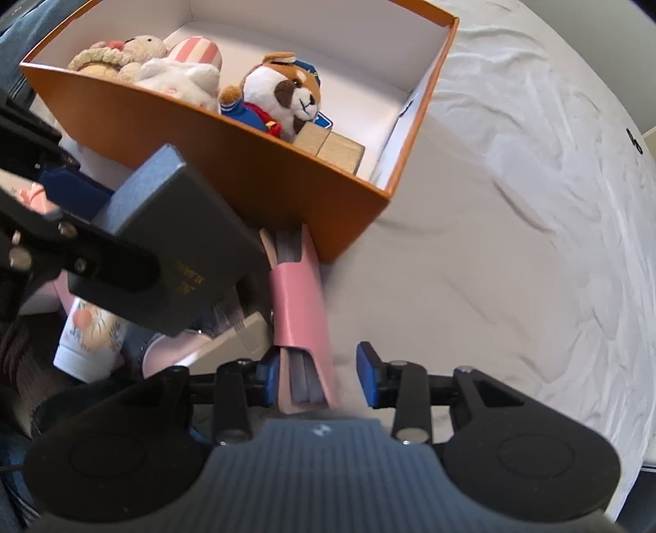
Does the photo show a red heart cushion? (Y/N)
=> N
Taking depth into account, what's the distance between point x=345, y=96 and point x=485, y=367, in centimetres?
=> 29.1 centimetres
How far away does the pink-covered booklet sit from the point where this was shot, in centimetres?
=> 13.4 centimetres from the camera.
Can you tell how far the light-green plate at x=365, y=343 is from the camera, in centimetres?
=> The camera can't see the light-green plate from here.
Looking at this photo, is point x=313, y=290 or point x=465, y=76 farther from where the picture was taken?
=> That's point x=465, y=76.
Locate a white bed sheet and estimate the distance from the camera (centimetres).
=> x=513, y=246, 27.7 centimetres
